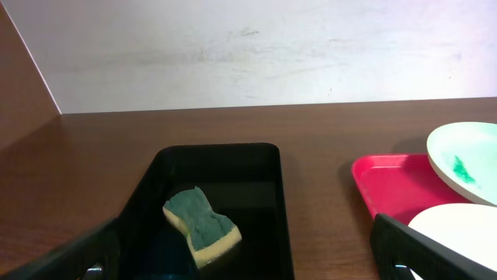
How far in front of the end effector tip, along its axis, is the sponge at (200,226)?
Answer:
0.134 m in the pointing direction.
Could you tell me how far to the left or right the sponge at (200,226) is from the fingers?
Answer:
Just about 0.051 m left.
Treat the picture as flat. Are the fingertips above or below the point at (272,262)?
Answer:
The fingertips appear above the point at (272,262) in the picture.
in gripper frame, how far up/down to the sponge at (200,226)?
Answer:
Go 0.132 m down.
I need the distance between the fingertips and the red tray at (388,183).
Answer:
Something like 0.329 m.
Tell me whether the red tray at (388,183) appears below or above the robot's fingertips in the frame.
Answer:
The red tray at (388,183) appears above the robot's fingertips in the frame.
